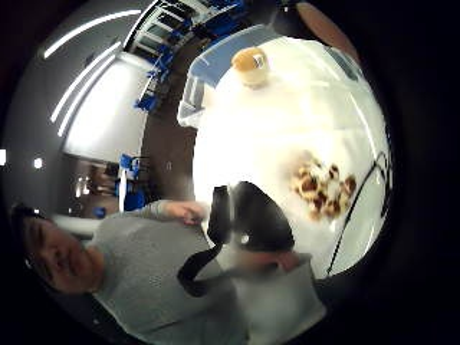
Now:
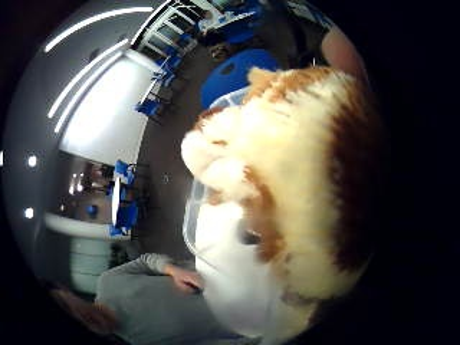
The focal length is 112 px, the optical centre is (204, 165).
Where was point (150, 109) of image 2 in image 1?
[149, 104]
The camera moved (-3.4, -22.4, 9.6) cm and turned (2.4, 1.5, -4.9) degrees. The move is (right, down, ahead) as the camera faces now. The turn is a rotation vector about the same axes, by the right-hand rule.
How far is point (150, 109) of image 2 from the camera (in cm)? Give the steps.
Match in image 1: (149, 104)
Lens distortion: too large to triangulate
Estimated depth ≈ 233.9 cm
